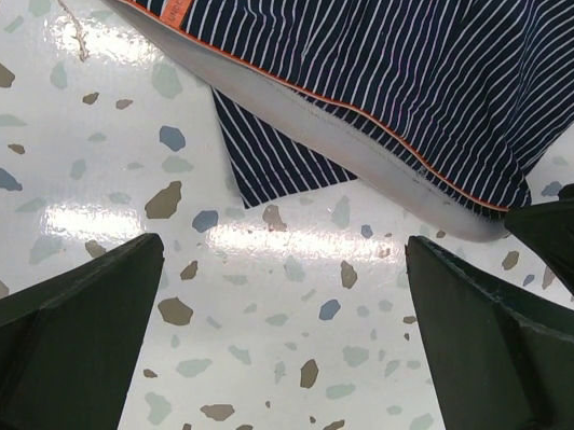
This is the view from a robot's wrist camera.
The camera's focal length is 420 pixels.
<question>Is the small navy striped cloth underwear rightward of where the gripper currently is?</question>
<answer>yep</answer>
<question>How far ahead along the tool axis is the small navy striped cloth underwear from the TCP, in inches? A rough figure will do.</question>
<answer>5</answer>
